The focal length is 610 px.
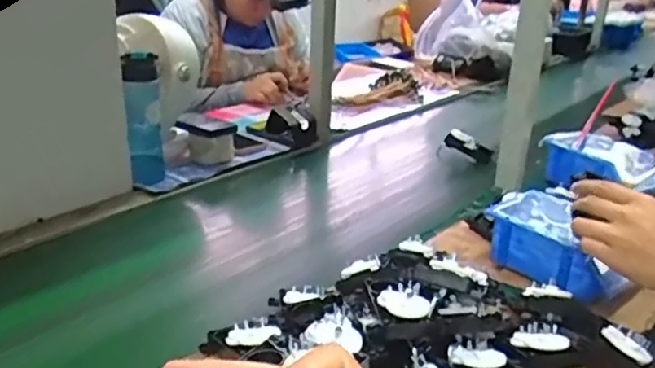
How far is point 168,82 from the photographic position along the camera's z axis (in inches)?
45.83

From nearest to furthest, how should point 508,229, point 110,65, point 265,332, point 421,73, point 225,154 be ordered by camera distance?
1. point 265,332
2. point 508,229
3. point 110,65
4. point 225,154
5. point 421,73

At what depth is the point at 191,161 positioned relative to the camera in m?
1.236

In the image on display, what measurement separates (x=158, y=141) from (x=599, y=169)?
785 millimetres

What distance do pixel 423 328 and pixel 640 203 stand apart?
25.8 cm

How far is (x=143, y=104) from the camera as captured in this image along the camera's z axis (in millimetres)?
1106

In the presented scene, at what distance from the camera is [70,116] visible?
108.2 centimetres

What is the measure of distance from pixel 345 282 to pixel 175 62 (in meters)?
0.670

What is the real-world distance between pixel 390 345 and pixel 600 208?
27.6 centimetres

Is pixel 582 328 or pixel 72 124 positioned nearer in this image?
pixel 582 328

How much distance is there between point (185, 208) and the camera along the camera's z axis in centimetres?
118.6

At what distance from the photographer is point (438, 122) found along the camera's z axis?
1.845 meters

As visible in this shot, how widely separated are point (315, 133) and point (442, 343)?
0.841m

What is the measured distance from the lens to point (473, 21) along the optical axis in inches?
97.41

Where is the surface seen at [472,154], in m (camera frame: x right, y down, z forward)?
(0.310, -0.063, 1.305)

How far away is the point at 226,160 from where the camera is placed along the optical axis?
4.040 feet

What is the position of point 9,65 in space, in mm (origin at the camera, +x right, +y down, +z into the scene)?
(-551, -205, 1061)

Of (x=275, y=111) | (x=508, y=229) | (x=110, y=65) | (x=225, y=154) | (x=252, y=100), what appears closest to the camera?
(x=508, y=229)

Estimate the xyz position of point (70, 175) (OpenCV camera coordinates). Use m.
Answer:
(-0.465, -0.015, 1.106)

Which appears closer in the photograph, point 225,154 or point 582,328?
point 582,328

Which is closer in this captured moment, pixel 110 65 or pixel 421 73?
pixel 110 65

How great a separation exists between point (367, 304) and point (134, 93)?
678 millimetres

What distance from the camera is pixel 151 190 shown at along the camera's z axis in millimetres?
1060
